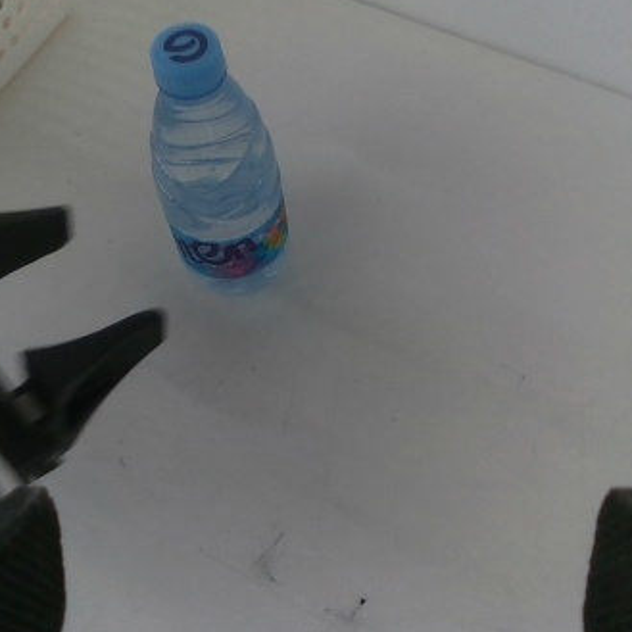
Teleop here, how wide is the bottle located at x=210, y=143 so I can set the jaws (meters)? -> 0.062 m
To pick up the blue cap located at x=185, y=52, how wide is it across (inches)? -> 1.2 in
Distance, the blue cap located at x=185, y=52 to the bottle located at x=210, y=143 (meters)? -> 0.046 m
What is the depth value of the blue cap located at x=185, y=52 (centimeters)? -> 38.2 cm
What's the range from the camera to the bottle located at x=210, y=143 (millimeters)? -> 412 mm
